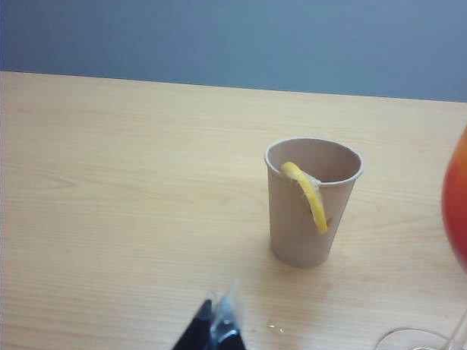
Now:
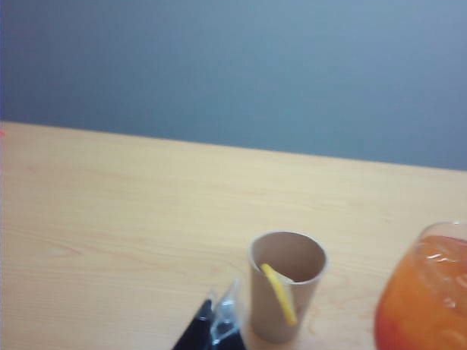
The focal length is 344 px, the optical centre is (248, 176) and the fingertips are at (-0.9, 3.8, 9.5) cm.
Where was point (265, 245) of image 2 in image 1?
[285, 150]
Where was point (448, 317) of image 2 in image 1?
out of view
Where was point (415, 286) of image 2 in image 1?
out of view
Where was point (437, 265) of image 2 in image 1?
out of view
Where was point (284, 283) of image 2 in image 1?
[311, 181]
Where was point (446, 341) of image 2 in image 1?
out of view
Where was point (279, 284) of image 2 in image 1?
[305, 179]
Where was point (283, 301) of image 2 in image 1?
[311, 197]
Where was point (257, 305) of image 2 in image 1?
[278, 221]
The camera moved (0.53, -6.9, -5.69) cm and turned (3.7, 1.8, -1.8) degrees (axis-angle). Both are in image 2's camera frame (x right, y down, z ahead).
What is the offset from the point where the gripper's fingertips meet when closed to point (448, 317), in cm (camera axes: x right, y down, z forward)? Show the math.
In image 1: out of view, so can't triangulate
Depth by eye ≈ 17.9 cm
Right of the camera = (x - centre x) * depth / focal length = (448 - 248) * 17.9 / 344 = 10.4 cm
Down from the camera = (y - centre y) * depth / focal length = (317 - 176) * 17.9 / 344 = 7.3 cm
Offset = (right, down, depth) - fingertips = (10.4, 7.3, 17.9) - (-0.9, 3.8, 9.5) = (11.3, 3.5, 8.4) cm
Would closing now pinch that exact spot? no
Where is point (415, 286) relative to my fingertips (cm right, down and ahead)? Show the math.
In image 1: out of view, so can't triangulate
Depth by eye ≈ 19.0 cm
Right of the camera = (x - centre x) * depth / focal length = (415 - 248) * 19.0 / 344 = 9.2 cm
Down from the camera = (y - centre y) * depth / focal length = (286 - 176) * 19.0 / 344 = 6.1 cm
Offset = (right, down, depth) - fingertips = (9.2, 6.1, 19.0) - (-0.9, 3.8, 9.5) = (10.1, 2.3, 9.5) cm
Would closing now pinch that exact spot? no
